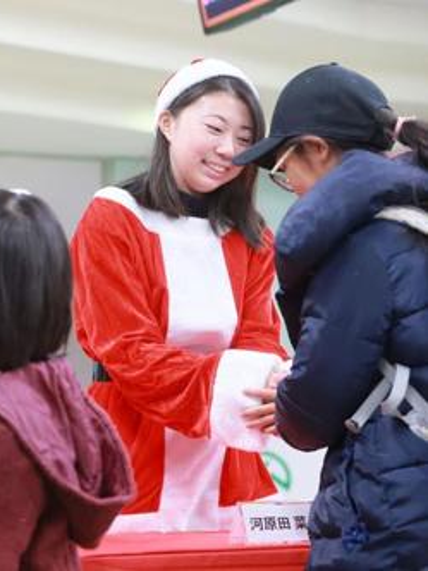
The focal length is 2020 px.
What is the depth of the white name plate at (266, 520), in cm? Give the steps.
Endpoints: (232, 525), (307, 525)
Physical size: about 12.1 cm
Size in pixels = 307 - 232 = 75 px
Depth = focal length * physical size / size in pixels = 2020 * 12.1 / 75 = 325.9 cm
